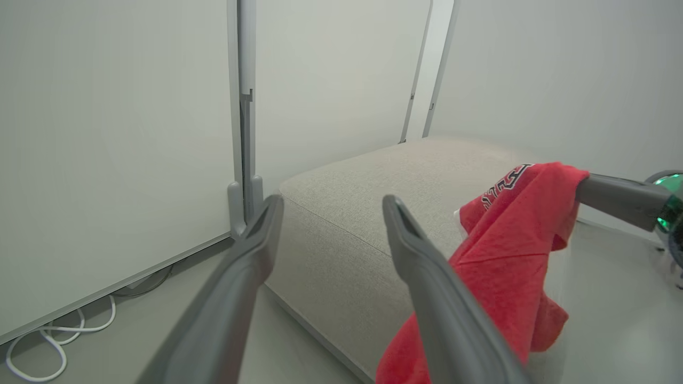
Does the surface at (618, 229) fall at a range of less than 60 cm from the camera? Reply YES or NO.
NO
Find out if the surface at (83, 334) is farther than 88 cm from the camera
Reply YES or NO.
NO
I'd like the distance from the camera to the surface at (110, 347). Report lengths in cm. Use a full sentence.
Measured from the camera, the surface at (110, 347) is 52.6 cm away.
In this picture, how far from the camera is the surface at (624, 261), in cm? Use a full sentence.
From where the picture was taken, the surface at (624, 261) is about 98.3 cm away.
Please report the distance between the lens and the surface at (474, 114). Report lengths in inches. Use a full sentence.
The distance between the lens and the surface at (474, 114) is 51.2 in.
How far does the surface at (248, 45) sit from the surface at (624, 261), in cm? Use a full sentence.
The surface at (248, 45) lies at a distance from the surface at (624, 261) of about 155.1 cm.
